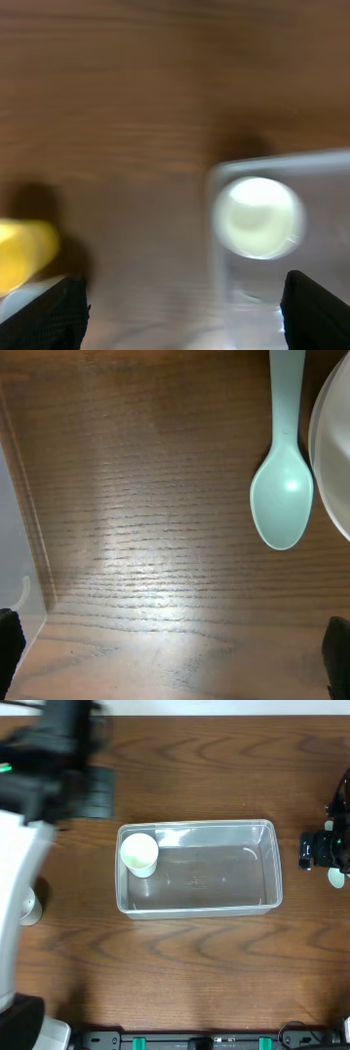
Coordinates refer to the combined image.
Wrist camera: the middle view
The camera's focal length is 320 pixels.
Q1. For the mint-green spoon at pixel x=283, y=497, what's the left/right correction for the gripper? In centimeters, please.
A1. right: 6.1 cm

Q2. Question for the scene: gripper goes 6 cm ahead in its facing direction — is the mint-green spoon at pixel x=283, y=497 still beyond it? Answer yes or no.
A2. yes

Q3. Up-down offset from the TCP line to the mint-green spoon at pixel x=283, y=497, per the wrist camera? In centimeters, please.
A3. up: 1.4 cm

